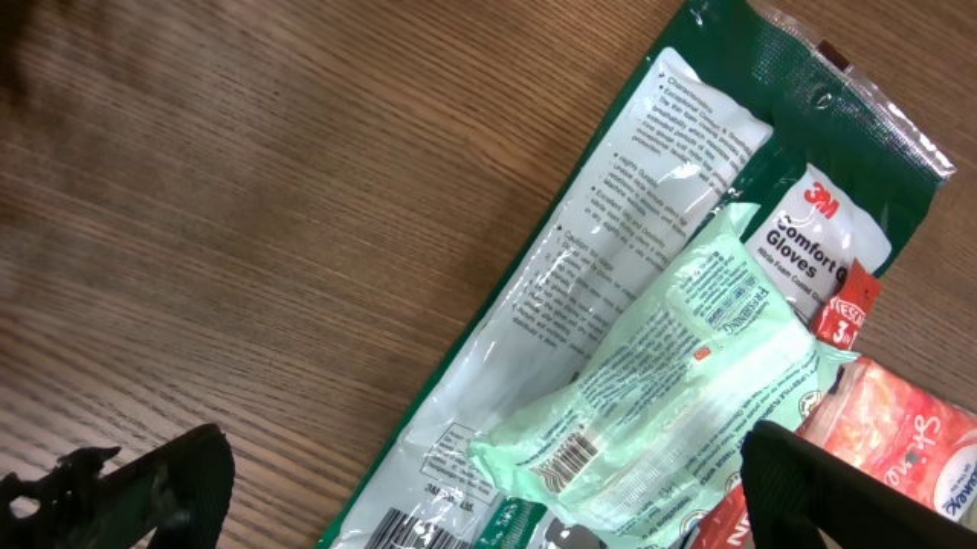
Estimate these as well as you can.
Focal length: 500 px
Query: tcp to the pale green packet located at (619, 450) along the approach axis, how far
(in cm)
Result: 5.1 centimetres
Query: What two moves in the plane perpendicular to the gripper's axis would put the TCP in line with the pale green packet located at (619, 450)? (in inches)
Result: Right by 1.7 inches / down by 2.0 inches
